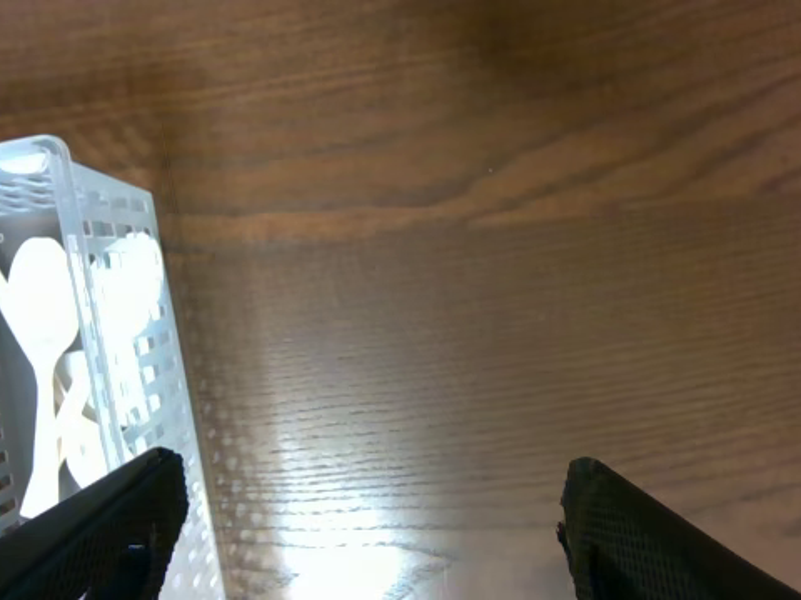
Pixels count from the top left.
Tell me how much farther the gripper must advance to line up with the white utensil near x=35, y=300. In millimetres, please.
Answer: about 177 mm
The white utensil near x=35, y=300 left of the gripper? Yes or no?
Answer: yes
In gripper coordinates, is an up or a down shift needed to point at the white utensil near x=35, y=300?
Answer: down
